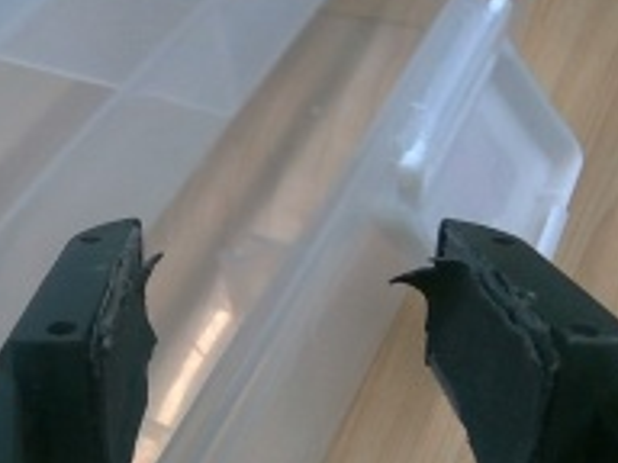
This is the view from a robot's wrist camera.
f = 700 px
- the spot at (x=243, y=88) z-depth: 0.320 m
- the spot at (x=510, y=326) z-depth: 0.088 m
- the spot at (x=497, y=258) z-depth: 0.099 m
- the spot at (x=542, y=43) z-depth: 0.327 m
